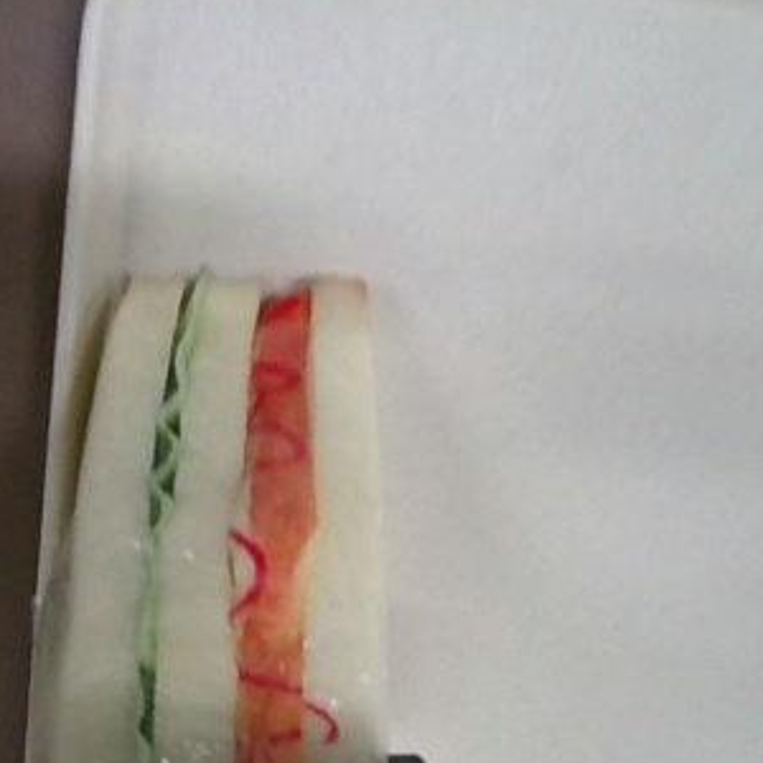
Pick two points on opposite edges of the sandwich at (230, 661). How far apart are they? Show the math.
Physical span ≈ 5.3 cm
Edges: (39, 654), (382, 667)
Apparent span = sqrt((382 - 39)^2 + (667 - 654)^2) = 343 px
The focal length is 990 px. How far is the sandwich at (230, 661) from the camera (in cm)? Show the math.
Depth = focal length * physical span / apparent span = 990 * 5.3 / 343 = 15.3 cm
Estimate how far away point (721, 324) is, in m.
0.213
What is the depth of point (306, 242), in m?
0.200
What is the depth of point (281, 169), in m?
0.196
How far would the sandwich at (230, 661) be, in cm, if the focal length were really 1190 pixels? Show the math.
Depth = focal length * physical span / apparent span = 1190 * 5.3 / 343 = 18.4 cm
